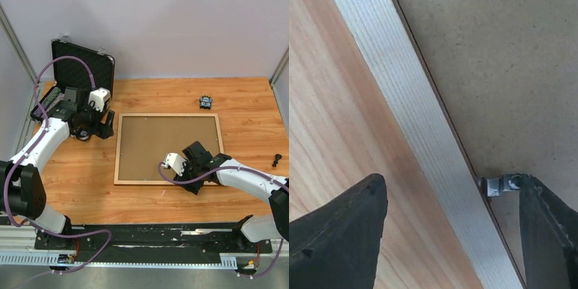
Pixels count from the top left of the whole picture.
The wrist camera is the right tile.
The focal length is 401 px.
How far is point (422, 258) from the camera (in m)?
0.18
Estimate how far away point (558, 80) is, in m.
0.14
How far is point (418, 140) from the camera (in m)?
0.14
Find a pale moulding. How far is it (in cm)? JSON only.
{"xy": [391, 73], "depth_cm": 13.0}
